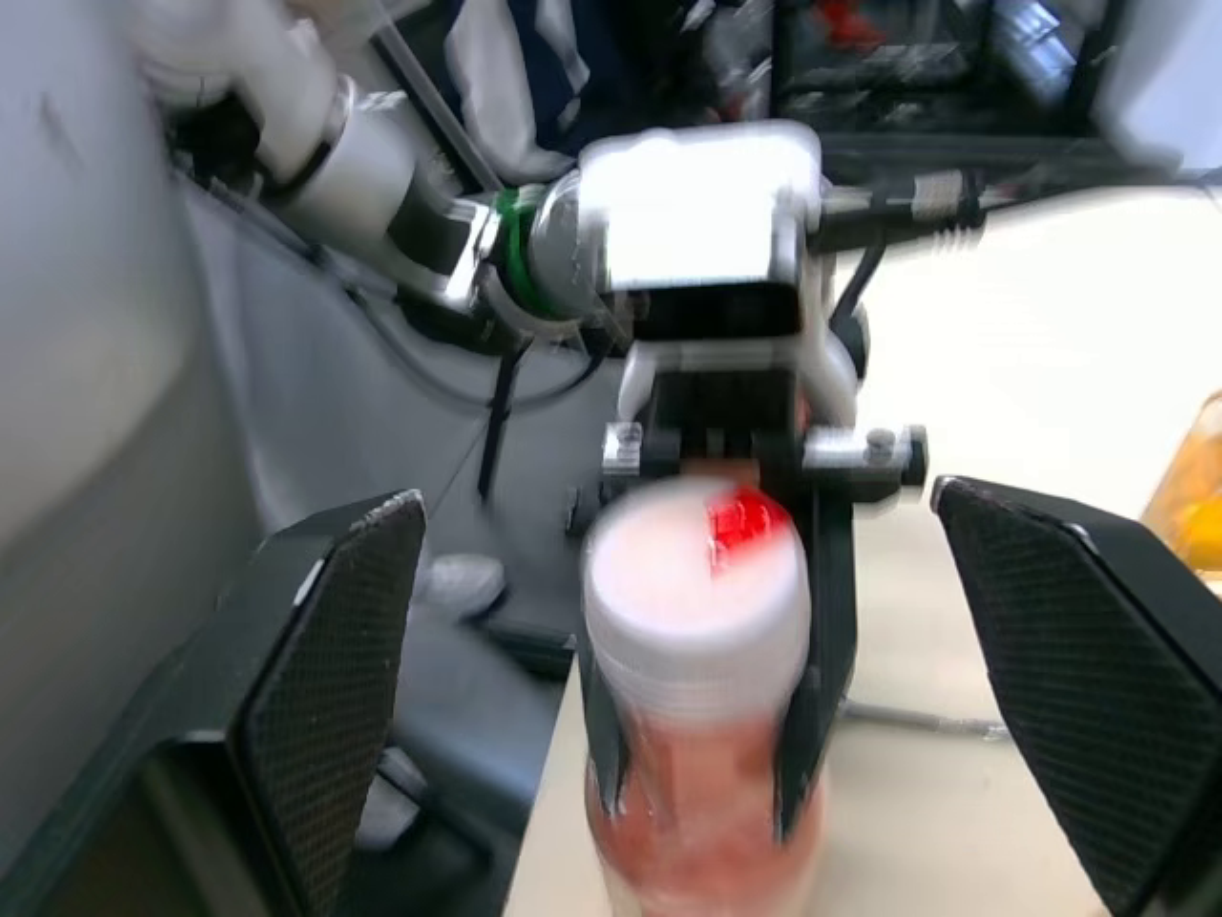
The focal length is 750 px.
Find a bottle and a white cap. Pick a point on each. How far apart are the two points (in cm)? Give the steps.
Bottle: pixel (697, 597), depth: about 12.7 cm
White cap: pixel (697, 644), depth: about 12.3 cm
Gap in the image plane: about 0.7 cm
Depth gap = 12.7 - 12.3 = 0.4 cm
Straight-line distance = sqrt(gap in the image plane^2 + depth gap^2) = sqrt(0.7^2 + 0.4^2) = 0.8 cm
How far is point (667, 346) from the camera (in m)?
0.191
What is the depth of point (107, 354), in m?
0.244
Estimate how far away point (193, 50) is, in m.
0.260
